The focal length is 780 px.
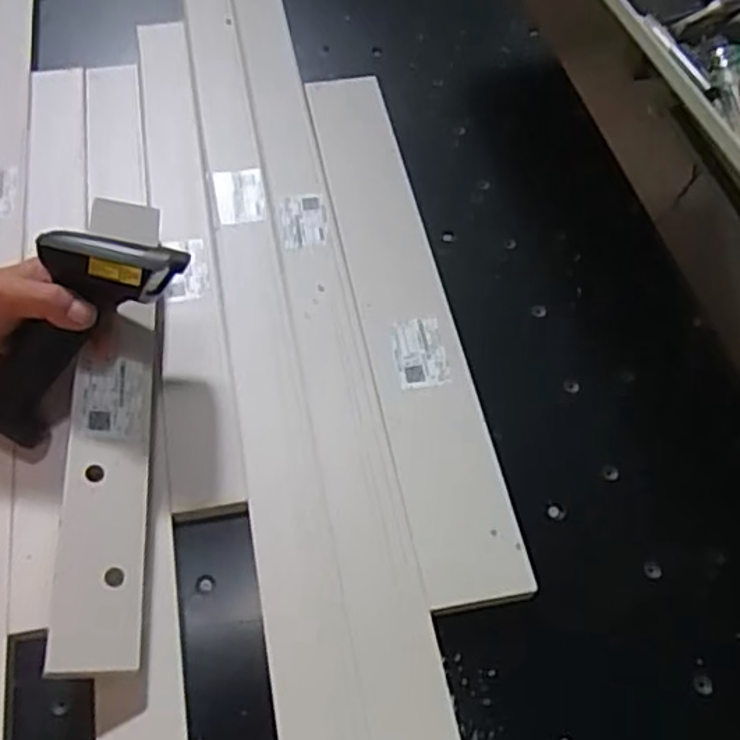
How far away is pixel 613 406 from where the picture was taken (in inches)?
23.22

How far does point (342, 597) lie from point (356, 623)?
18 mm

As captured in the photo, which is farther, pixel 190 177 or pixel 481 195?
pixel 190 177

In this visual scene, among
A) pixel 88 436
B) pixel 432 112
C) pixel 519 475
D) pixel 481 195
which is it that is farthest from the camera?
pixel 432 112

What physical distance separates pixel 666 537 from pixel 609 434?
0.261 feet

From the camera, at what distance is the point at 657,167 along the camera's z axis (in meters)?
2.099

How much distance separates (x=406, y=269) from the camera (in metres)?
0.640

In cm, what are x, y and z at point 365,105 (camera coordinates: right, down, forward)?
(-0.4, -25.9, 75.4)

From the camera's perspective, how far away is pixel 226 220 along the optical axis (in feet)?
2.149

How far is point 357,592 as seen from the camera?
19.52 inches

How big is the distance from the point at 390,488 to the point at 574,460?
136mm

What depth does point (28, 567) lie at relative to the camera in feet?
1.602

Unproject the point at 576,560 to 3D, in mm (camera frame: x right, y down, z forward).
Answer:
(137, 127, 535)

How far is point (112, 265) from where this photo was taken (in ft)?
1.571

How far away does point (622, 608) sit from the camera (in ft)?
1.696

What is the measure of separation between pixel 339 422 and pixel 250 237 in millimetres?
187

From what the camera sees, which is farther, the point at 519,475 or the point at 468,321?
the point at 468,321

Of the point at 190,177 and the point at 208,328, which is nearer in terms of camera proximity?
the point at 208,328

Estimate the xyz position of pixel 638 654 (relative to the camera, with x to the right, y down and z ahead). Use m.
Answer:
(0.167, 0.176, 0.503)

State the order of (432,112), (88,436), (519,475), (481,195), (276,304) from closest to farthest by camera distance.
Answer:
(88,436) < (519,475) < (276,304) < (481,195) < (432,112)

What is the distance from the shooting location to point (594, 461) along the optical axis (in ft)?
1.858

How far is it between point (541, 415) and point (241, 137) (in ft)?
1.415

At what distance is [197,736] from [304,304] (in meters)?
0.311
